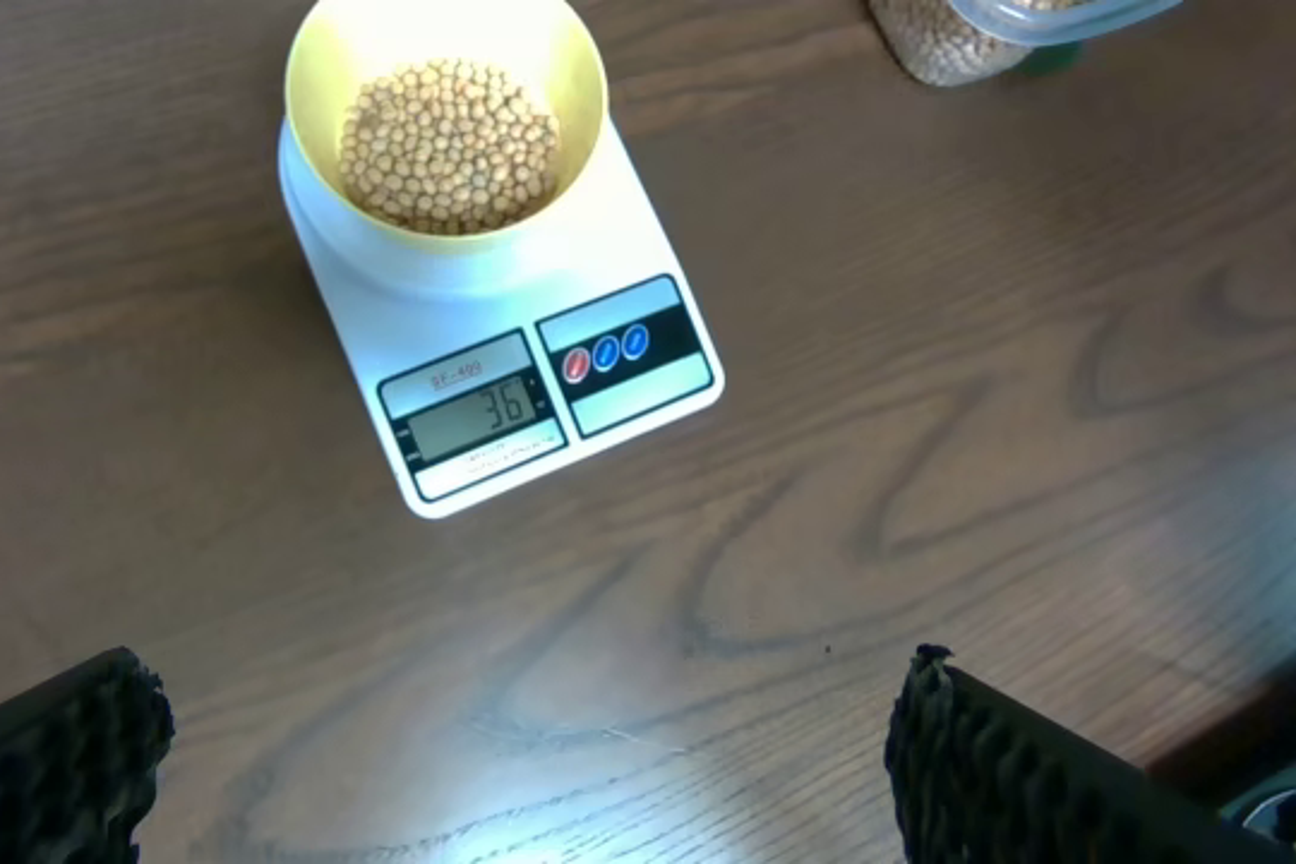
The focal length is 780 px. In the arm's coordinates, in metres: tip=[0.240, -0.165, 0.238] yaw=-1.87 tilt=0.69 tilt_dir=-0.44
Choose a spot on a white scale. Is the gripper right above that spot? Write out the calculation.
White scale: at (526, 346)
Where the gripper would land: (466, 637)
Error right in the image ≈ 0.022 m
Error up in the image ≈ 0.122 m
Image right, in the arm's axes = (cos(yaw), sin(yaw)) = (cos(-1.87), sin(-1.87)) = (-0.295, -0.956)
Image up, in the arm's axes = (-sin(yaw), cos(yaw)) = (0.956, -0.295)
Move = error right · image right + error up · image up = 0.022 · (-0.295, -0.956) + 0.122 · (0.956, -0.295) = (0.110, -0.057) m
New position = tip + move = (0.240, -0.165) + (0.110, -0.057) = (0.350, -0.222) m
Length of the move = √(0.110² + (-0.057)²) = 0.124 m
Lined up (within 0.02 m)? 0.124 ≥ 0.02, so no
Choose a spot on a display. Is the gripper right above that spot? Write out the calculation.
Display: at (474, 418)
Where the gripper would land: (466, 637)
Error right in the image ≈ 0.000 m
Error up in the image ≈ 0.090 m
Image right, in the arm's axes = (cos(yaw), sin(yaw)) = (cos(-1.87), sin(-1.87)) = (-0.295, -0.956)
Image up, in the arm's axes = (-sin(yaw), cos(yaw)) = (0.956, -0.295)
Move = error right · image right + error up · image up = 0.000 · (-0.295, -0.956) + 0.090 · (0.956, -0.295) = (0.086, -0.027) m
New position = tip + move = (0.240, -0.165) + (0.086, -0.027) = (0.326, -0.192) m
Length of the move = √(0.086² + (-0.027)²) = 0.090 m
Lined up (within 0.02 m)? 0.090 ≥ 0.02, so no
